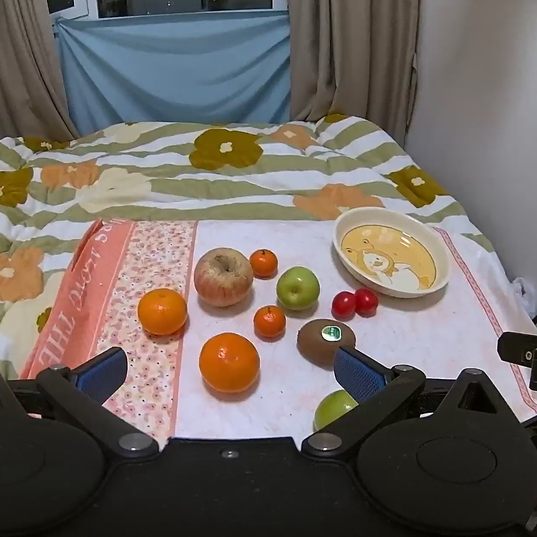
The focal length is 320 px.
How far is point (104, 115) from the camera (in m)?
1.449
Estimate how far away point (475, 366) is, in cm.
31.8
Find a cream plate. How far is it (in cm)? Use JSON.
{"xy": [394, 254], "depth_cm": 46.4}
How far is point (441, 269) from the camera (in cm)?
41.9
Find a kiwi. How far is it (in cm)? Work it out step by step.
Pixel: (320, 337)
Opposite edges: (306, 357), (343, 323)
Size in pixels = √((343 - 306)² + (357 - 323)²) = 50 px
Actual size ≈ 5.5 cm
Depth = focal length × actual size / size in pixels = 320 × 5.5 / 50 = 35.2 cm
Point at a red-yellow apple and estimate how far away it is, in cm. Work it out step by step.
Pixel: (222, 277)
Opposite edges: (195, 286), (251, 267)
Size in pixels = √((251 - 195)² + (286 - 267)²) = 59 px
Actual size ≈ 7.0 cm
Depth = focal length × actual size / size in pixels = 320 × 7.0 / 59 = 38.0 cm
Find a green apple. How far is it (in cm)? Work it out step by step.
Pixel: (299, 285)
Opposite edges: (282, 304), (313, 273)
Size in pixels = √((313 - 282)² + (304 - 273)²) = 44 px
Actual size ≈ 5.3 cm
Depth = focal length × actual size / size in pixels = 320 × 5.3 / 44 = 38.5 cm
